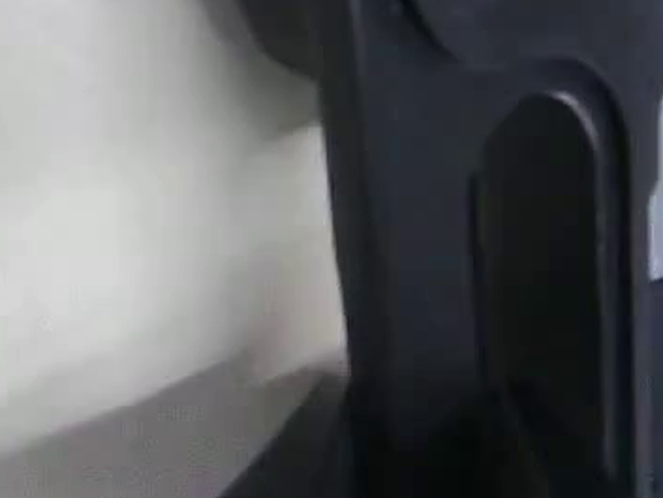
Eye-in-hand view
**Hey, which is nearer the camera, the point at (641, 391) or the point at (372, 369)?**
point at (372, 369)

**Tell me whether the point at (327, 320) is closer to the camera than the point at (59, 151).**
no

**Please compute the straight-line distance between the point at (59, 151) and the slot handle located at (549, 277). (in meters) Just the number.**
0.06

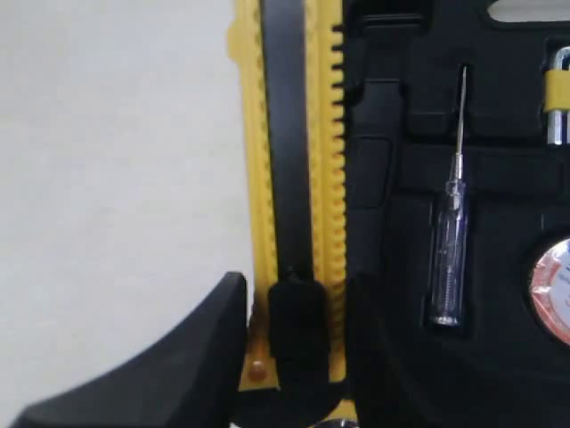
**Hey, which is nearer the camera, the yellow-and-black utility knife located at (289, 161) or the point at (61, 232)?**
yellow-and-black utility knife located at (289, 161)

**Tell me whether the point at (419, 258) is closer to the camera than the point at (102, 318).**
yes

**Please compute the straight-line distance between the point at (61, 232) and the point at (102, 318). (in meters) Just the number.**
0.08

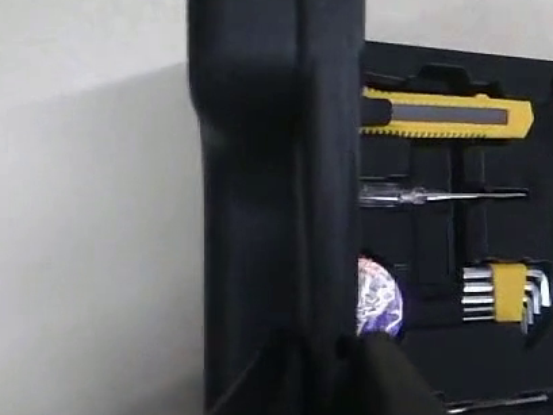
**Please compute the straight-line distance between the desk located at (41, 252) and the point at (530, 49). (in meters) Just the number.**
0.32

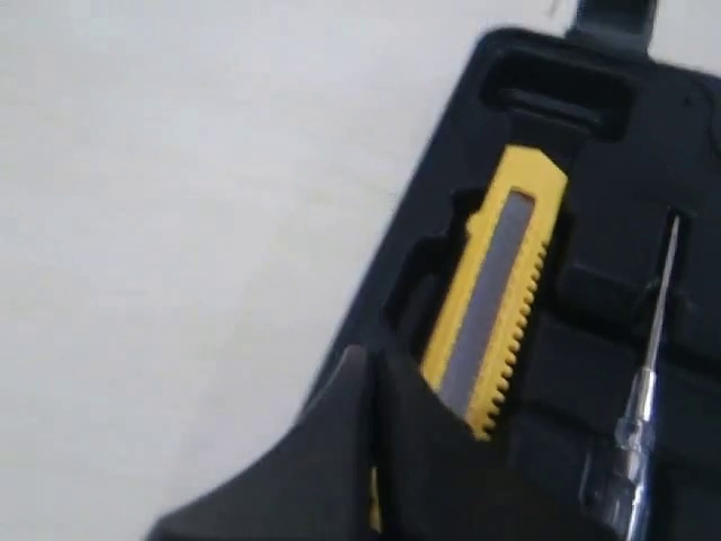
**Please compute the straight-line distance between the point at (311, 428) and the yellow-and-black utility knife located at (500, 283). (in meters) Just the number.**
0.10

